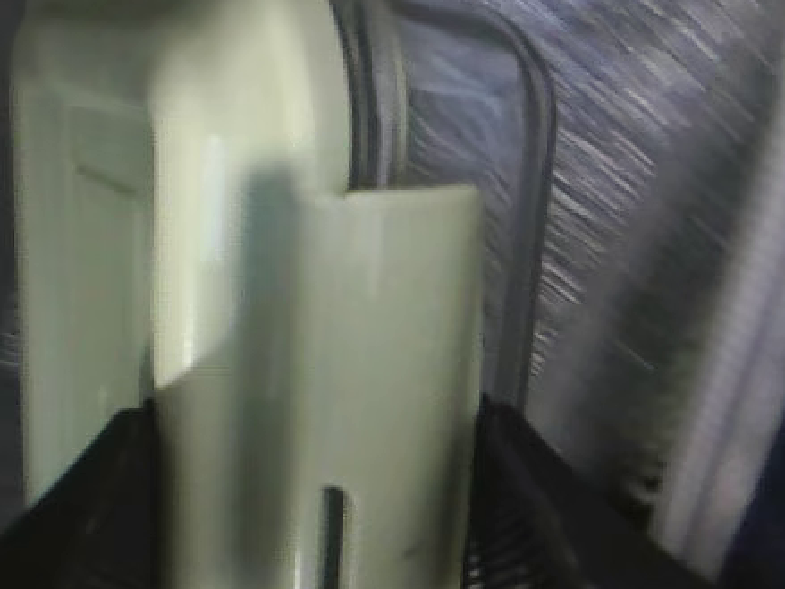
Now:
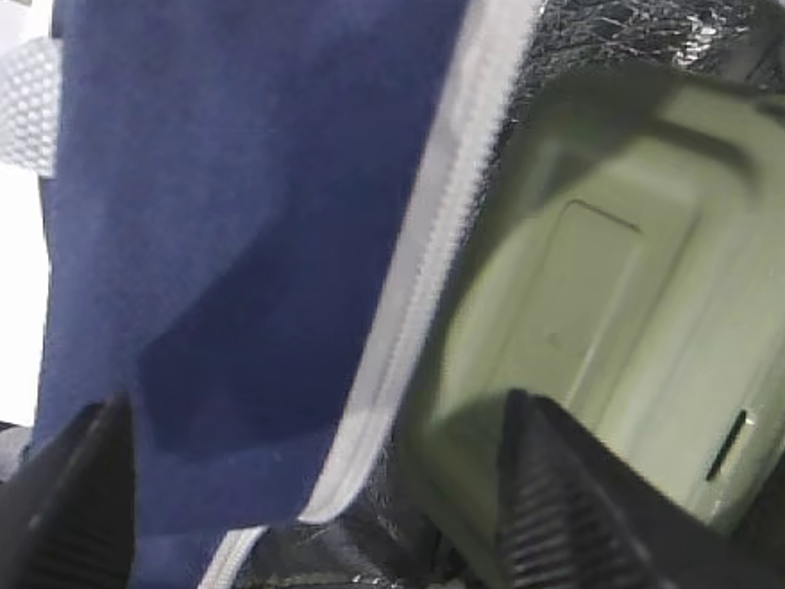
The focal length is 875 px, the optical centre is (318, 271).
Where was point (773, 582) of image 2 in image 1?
on the gripper
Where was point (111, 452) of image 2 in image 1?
on the gripper
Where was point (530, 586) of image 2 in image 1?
on the gripper
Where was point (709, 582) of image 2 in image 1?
on the gripper
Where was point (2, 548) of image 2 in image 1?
on the gripper
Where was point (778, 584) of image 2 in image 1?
on the gripper
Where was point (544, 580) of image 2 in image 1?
on the gripper
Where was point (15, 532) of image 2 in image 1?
on the gripper
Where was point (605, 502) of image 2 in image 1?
on the gripper
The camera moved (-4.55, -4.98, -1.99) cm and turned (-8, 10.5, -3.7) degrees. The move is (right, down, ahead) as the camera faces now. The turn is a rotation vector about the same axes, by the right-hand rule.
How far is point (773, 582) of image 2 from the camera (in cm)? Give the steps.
In image 1: it moves with the camera, so can't triangulate
Depth: about 7.6 cm
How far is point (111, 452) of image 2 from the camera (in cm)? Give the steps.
In image 1: it moves with the camera, so can't triangulate
Depth: about 10.7 cm
